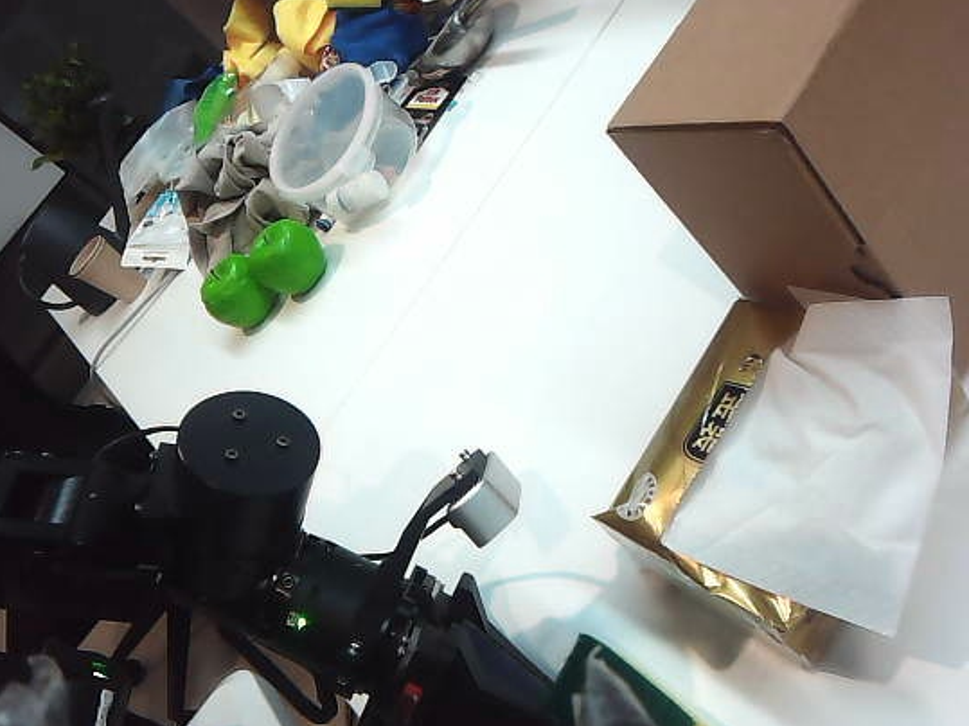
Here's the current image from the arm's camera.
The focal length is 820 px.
> Taking the tissue pack as the fixed target, in which direction, right or left, must the brown cardboard box seen at (795, 121) travel within the frame?
a. right b. left
b
> Hey, if I nudge the gripper 3.5 inches forward, are the fingertips going to end up short of the tissue pack?
a. No b. Yes
b
> Taking the tissue pack as the starting point, is the brown cardboard box seen at (795, 121) up or down in the frame?
a. up b. down
a
